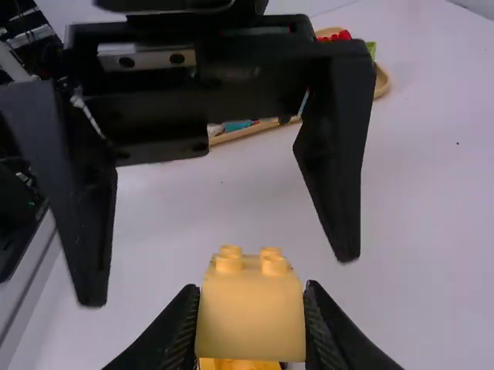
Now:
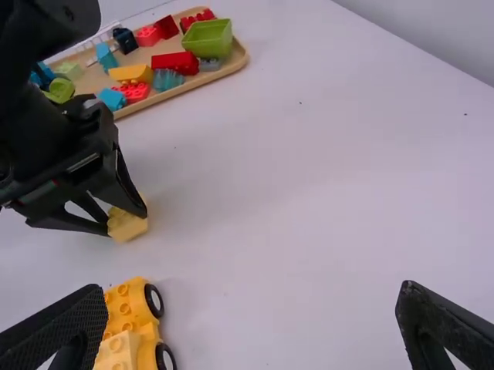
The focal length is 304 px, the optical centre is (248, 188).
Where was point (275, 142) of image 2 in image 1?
[425, 187]
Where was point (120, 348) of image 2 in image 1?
out of view
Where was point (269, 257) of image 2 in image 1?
[419, 330]
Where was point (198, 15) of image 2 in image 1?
[334, 36]
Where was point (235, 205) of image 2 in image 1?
[374, 254]
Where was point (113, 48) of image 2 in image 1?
hidden
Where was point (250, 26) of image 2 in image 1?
[390, 50]
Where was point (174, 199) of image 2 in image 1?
[302, 232]
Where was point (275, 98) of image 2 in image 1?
[424, 134]
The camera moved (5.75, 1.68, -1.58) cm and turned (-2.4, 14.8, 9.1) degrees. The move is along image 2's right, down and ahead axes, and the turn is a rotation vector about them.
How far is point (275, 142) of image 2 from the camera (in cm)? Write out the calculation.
Same point in image 1: (425, 187)
Lens distortion: small
Without the rotation = (425, 187) rotated by (2.4, -14.8, -9.1) degrees = (329, 156)
Disparity in x = 329 - 275 = 54 px
Pixels from centre = 329 - 248 = 81 px
Depth = (focal length * move right - pixels from centre * move ahead) / disparity = (304 * 5.75 - 81 * (-1.58)) / 54 = (1748 - (-127.98)) / 54 = 1875.98 / 54 = 34.7 cm
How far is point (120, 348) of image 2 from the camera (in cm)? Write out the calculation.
Same point in image 1: out of view, so can't triangulate
Depth: about 19.3 cm
